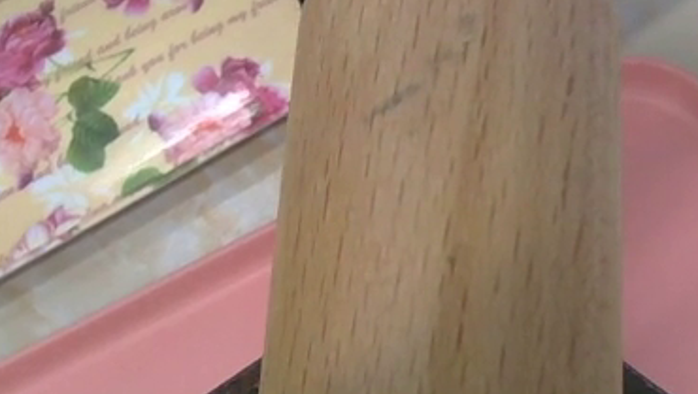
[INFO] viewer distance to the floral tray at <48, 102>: 12 inches
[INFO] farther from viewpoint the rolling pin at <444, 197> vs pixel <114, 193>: pixel <114, 193>
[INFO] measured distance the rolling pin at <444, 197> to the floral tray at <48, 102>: 11 inches
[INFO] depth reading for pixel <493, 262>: 3 inches
